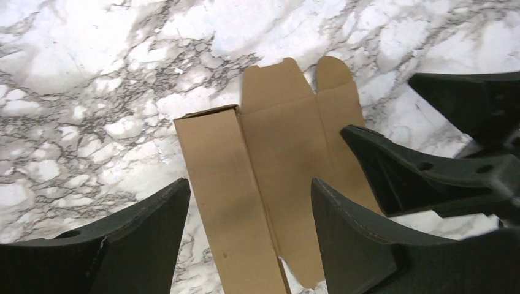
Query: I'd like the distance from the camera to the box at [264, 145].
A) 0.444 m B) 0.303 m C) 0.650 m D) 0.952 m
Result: B)
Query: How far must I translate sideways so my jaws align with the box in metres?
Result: 0.011 m right.
